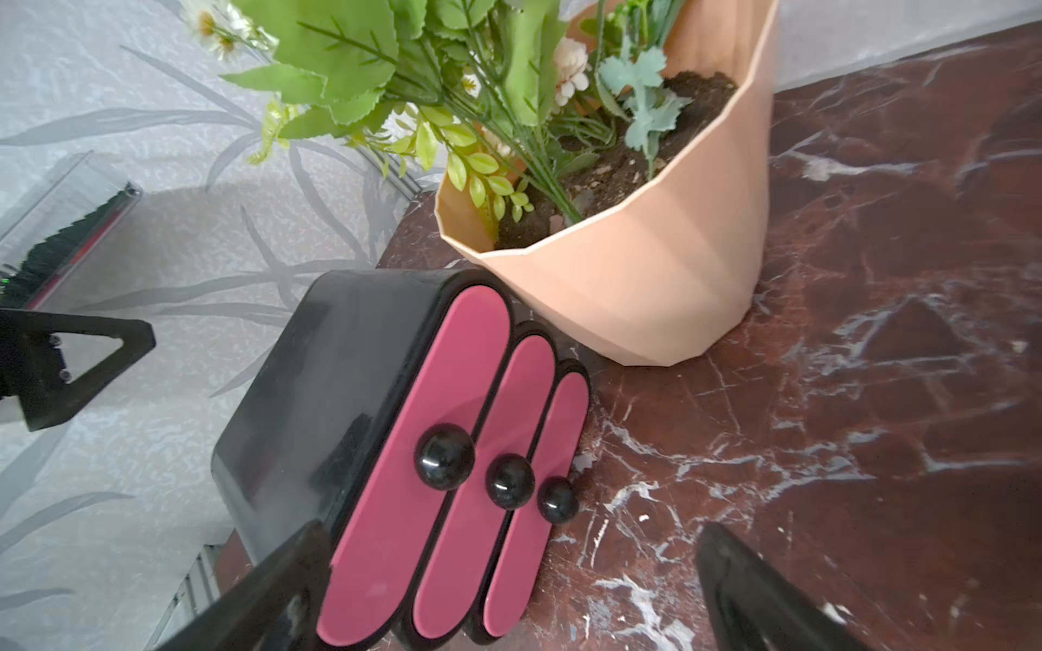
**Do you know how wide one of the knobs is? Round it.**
3 centimetres.

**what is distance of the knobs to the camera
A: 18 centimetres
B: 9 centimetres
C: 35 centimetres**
A

